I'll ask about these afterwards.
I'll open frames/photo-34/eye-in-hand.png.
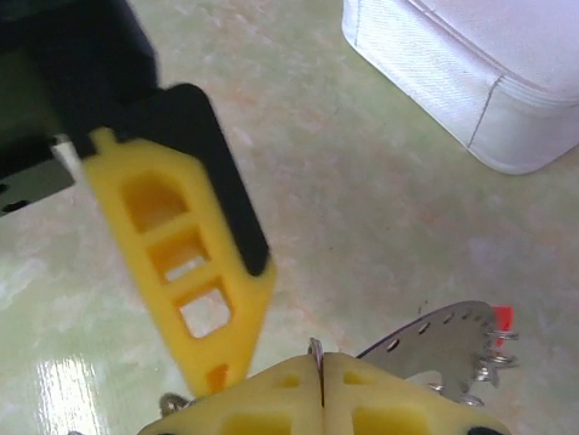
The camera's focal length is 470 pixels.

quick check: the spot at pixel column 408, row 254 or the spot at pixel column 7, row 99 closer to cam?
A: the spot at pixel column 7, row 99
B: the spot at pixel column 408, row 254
A
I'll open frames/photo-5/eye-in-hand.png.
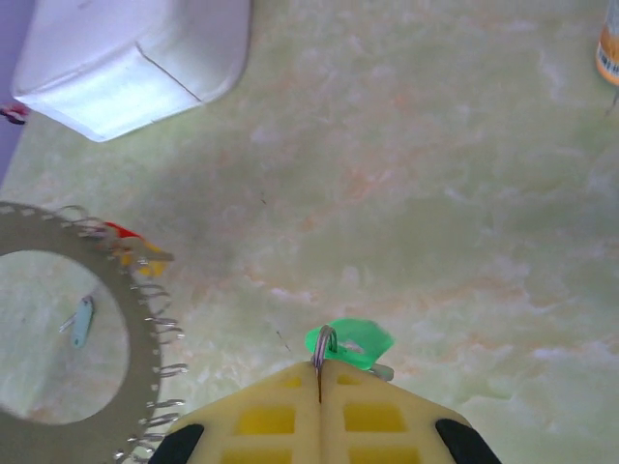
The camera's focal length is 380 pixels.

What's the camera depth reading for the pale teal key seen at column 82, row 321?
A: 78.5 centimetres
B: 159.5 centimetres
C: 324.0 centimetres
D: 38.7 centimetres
D
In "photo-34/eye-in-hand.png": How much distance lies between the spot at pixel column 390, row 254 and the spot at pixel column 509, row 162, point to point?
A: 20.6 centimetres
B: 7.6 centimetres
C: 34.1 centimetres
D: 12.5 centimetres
D
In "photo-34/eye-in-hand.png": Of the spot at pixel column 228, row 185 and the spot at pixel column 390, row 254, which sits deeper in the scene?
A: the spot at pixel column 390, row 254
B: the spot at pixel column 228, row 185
A
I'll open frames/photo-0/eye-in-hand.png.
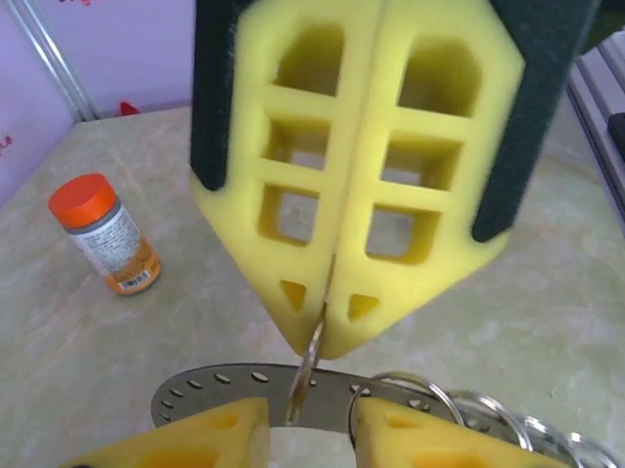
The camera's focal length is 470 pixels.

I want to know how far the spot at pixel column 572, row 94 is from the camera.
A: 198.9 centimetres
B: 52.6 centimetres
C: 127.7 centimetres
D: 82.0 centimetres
B
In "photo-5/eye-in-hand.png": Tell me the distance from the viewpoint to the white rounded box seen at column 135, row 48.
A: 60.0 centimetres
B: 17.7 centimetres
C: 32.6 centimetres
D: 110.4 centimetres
C
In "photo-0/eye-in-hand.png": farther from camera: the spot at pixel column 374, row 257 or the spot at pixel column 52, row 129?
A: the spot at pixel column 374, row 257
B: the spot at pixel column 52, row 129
B
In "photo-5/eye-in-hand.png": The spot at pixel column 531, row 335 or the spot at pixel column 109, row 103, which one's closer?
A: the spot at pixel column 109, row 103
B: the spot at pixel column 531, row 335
B
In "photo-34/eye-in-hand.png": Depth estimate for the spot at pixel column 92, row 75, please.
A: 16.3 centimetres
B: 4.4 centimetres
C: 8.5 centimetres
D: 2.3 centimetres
C
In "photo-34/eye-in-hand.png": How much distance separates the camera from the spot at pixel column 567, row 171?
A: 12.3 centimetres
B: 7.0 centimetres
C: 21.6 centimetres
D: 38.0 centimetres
D
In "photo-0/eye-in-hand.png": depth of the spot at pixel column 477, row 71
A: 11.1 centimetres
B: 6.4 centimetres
B
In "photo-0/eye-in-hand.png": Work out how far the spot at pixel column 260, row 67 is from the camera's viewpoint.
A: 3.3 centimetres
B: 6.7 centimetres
B
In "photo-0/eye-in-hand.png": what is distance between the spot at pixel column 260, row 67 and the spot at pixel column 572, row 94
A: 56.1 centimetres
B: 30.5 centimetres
A
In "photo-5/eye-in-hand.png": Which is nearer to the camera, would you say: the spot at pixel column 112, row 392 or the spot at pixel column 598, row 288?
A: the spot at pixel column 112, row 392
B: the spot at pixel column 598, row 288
B
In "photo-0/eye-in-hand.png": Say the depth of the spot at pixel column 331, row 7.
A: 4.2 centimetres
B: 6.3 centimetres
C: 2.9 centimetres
B
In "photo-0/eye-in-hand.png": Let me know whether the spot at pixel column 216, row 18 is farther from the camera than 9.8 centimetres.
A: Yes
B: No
B
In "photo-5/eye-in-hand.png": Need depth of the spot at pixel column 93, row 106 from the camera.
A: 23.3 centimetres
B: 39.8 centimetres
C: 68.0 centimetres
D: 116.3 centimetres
B
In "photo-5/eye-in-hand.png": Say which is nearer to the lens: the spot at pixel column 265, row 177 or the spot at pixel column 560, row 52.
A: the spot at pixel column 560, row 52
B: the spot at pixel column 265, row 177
A
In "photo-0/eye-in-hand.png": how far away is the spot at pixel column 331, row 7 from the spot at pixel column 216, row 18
1.6 centimetres
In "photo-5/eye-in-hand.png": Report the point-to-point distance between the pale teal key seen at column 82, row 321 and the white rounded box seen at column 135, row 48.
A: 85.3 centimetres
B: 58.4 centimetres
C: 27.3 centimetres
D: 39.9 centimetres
C
